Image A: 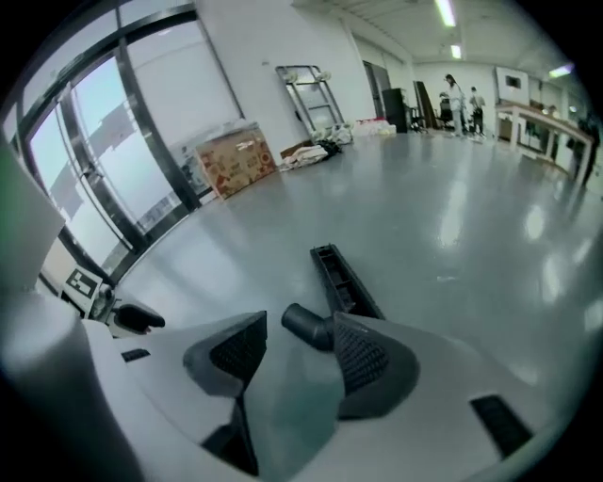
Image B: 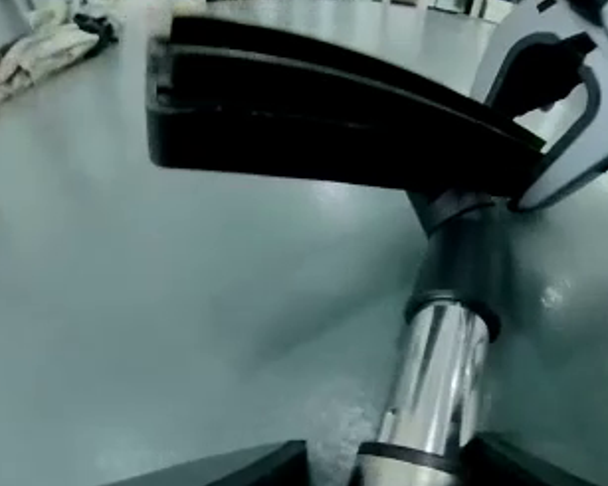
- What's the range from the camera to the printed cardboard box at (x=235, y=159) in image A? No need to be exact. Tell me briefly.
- Roughly 1040 mm.
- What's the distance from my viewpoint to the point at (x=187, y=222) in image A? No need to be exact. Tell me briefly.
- Close to 1094 mm.
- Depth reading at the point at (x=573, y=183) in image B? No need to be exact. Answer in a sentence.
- The depth is 121 mm.
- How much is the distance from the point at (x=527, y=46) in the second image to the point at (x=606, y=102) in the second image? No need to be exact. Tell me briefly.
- Close to 58 mm.
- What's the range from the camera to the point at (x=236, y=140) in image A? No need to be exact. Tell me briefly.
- 977 mm, roughly.
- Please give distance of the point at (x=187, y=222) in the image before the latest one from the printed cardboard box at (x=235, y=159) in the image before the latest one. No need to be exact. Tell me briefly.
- Straight line: 707 mm.
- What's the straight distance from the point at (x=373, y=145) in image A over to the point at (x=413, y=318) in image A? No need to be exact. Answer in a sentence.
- I'd say 1303 mm.
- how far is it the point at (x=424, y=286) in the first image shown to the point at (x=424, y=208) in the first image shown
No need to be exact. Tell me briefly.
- About 207 mm apart.
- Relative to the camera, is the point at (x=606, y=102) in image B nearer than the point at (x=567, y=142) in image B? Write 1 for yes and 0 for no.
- 1
